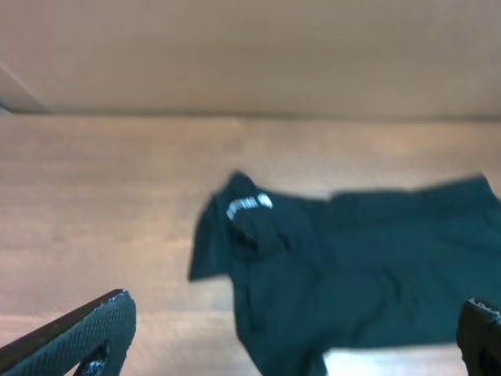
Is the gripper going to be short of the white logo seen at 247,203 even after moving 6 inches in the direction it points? Yep.
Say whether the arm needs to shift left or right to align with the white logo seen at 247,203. left
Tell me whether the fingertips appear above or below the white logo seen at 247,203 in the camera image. Below.
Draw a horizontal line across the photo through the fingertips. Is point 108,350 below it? Yep.
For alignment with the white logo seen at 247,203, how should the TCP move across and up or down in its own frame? Left: 3.1 inches and down: 7.0 inches.
